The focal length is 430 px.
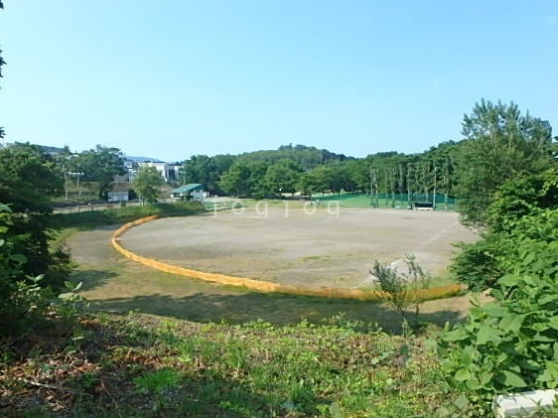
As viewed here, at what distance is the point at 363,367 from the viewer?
10.8ft

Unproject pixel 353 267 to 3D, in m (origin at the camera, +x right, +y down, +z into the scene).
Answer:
(2.97, 2.32, 16.88)

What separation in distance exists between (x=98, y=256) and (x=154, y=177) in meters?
28.1

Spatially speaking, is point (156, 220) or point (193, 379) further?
point (156, 220)

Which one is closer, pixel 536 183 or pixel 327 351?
pixel 327 351

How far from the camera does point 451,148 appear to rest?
6017 centimetres

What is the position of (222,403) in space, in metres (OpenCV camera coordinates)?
(-0.33, 1.15, 2.52)

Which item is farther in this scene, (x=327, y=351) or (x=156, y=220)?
(x=156, y=220)

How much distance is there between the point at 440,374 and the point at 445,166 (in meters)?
60.4

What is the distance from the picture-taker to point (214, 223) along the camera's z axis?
36017mm

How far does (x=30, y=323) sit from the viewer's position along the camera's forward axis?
9.25 ft

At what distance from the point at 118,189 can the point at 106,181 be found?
24.1ft

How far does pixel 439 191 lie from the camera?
2381 inches

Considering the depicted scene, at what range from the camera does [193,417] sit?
2.37 meters

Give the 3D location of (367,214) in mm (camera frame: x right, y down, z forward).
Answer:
(9546, 635, 45772)

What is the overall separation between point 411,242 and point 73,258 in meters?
17.7

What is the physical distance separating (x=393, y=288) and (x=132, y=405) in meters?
4.79

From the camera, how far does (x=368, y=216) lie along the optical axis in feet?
141

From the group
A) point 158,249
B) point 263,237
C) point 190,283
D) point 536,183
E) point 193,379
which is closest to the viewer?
point 193,379

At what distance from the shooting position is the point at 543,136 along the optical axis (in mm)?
16245

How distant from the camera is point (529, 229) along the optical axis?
5.97 m

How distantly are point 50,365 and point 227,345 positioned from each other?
56.1 inches

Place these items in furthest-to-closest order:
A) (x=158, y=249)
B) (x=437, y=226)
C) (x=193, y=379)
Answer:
(x=437, y=226)
(x=158, y=249)
(x=193, y=379)
